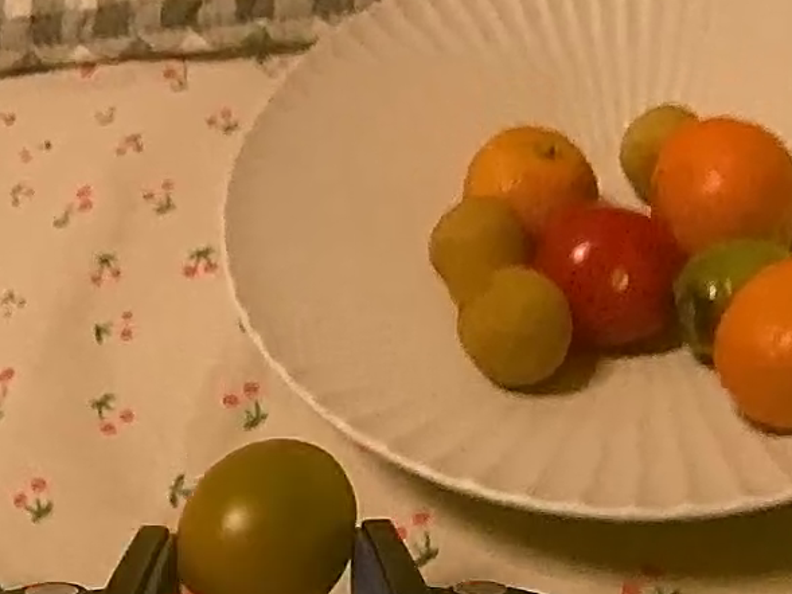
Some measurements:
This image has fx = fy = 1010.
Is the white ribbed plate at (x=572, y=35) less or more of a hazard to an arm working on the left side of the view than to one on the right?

less

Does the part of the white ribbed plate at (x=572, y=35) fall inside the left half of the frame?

no

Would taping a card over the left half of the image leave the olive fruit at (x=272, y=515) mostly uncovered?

no

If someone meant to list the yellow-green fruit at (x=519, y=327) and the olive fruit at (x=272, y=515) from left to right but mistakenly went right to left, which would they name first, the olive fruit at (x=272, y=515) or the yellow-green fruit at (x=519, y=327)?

the yellow-green fruit

